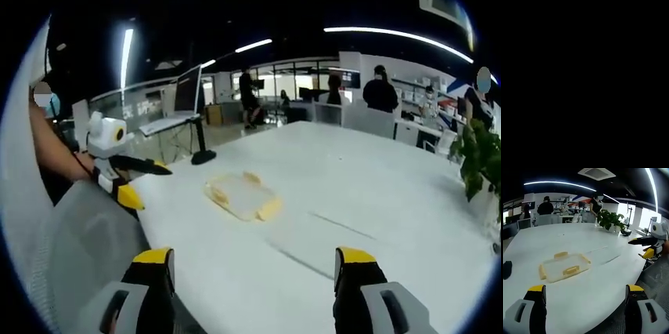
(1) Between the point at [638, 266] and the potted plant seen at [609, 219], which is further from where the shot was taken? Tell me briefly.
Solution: the potted plant seen at [609, 219]
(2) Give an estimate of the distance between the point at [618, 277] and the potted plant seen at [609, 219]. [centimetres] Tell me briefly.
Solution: Approximately 73.0 centimeters.
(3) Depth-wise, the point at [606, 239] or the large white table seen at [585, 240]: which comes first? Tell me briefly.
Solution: The large white table seen at [585, 240], it seems.
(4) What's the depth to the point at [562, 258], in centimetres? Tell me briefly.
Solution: Approximately 31.3 centimeters.
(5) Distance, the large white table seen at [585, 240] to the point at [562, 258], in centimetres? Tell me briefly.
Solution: ~25.2 centimeters
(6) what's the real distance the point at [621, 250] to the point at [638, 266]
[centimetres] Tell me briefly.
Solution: Close to 18.0 centimeters.
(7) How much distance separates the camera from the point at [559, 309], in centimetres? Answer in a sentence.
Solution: The point at [559, 309] sits about 12.8 centimeters away.
